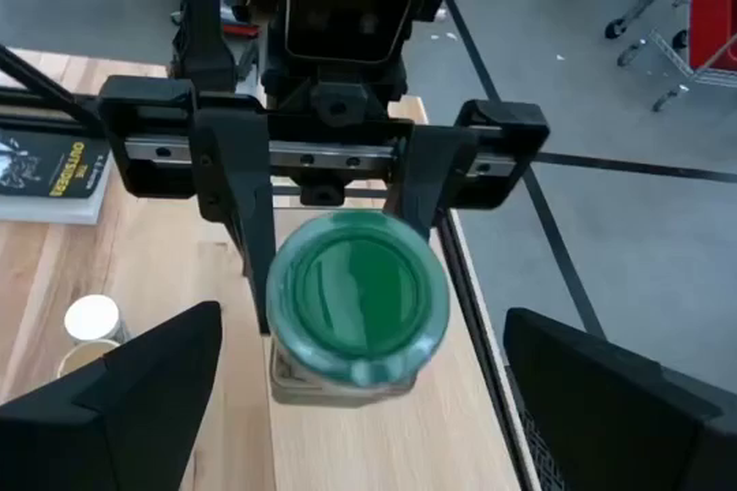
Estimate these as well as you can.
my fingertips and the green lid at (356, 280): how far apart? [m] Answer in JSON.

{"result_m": 0.012}

